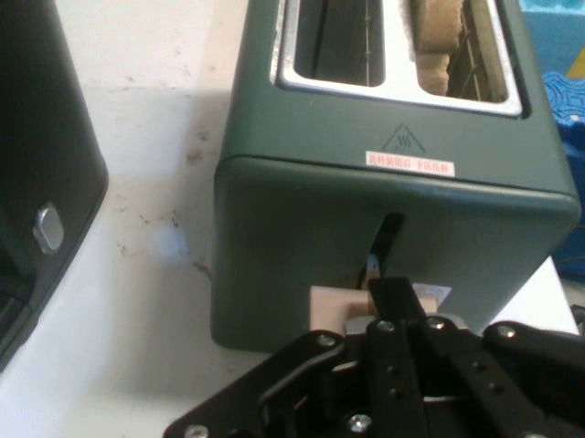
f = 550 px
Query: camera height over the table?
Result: 29.1cm.
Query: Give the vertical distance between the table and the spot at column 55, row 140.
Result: 7.4cm.
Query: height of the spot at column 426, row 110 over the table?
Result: 15.8cm.
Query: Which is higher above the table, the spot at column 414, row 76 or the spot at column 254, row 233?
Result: The spot at column 414, row 76.
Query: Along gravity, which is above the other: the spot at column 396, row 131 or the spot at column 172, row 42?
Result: The spot at column 396, row 131.
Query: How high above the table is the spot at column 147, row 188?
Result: 0.0cm.
